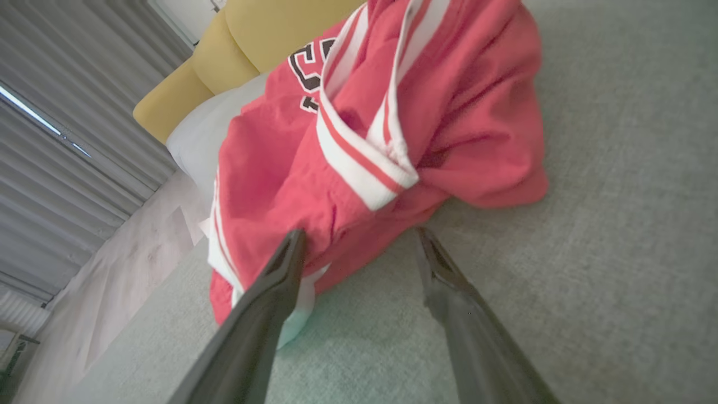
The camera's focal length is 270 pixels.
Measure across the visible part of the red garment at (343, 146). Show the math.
Real size ≈ 14.9 cm
Opposite edges: (215, 201), (539, 64)
Size in pixels = √((539 − 215)² + (201 − 64)²) = 352 px
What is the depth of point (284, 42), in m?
1.043
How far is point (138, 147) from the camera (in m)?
2.857
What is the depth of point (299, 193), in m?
0.116
